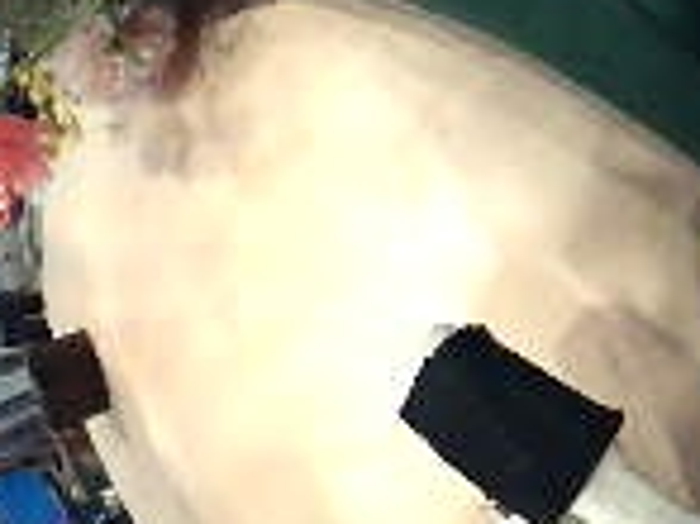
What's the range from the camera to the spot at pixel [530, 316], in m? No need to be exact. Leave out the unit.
0.09
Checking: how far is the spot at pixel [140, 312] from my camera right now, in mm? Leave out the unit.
265
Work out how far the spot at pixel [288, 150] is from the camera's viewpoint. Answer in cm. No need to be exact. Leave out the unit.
14
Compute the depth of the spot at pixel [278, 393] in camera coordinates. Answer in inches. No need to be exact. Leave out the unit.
6
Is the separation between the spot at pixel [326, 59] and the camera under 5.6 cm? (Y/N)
N
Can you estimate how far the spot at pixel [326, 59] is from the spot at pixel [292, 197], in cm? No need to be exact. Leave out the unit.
5
